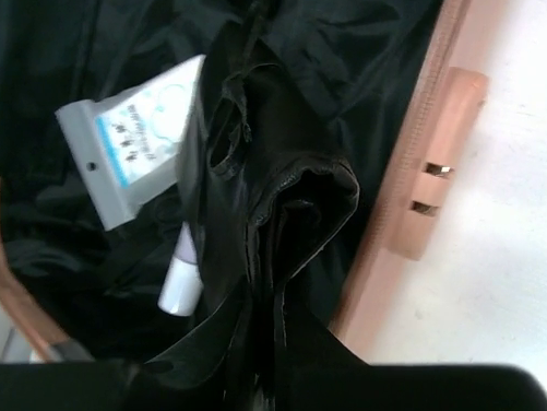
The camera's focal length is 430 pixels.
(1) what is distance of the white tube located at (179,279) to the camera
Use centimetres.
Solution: 34.6 cm
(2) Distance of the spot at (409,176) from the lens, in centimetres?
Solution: 16.2 cm
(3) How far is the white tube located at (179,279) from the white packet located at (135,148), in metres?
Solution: 0.110 m
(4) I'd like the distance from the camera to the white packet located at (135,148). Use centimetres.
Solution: 34.9 cm
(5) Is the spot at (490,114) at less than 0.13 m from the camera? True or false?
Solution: false
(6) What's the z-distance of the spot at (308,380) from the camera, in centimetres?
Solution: 3.2 cm
